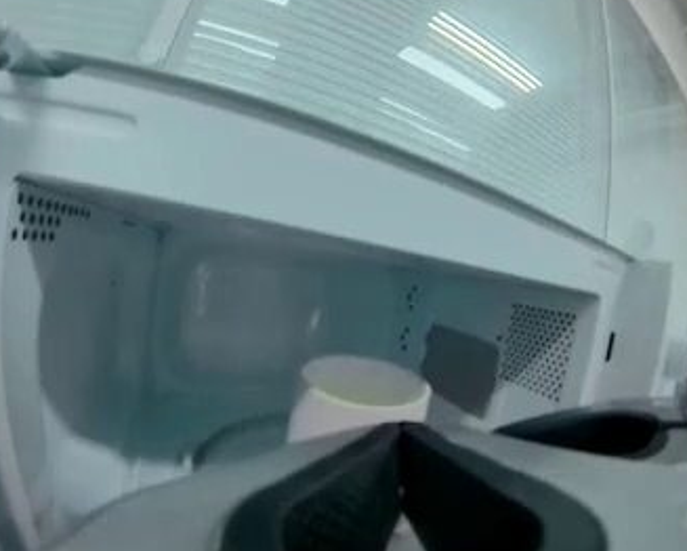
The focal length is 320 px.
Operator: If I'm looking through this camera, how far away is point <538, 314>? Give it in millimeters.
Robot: It's 262 mm away.
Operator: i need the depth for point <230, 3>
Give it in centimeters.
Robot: Somewhere near 36.9 cm.
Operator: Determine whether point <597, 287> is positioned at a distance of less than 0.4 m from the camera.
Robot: Yes.
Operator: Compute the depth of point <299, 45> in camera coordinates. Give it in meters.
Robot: Maybe 0.418 m.
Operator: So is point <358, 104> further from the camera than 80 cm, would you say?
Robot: No.
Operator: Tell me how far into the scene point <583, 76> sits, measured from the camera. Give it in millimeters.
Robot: Roughly 723 mm from the viewpoint.
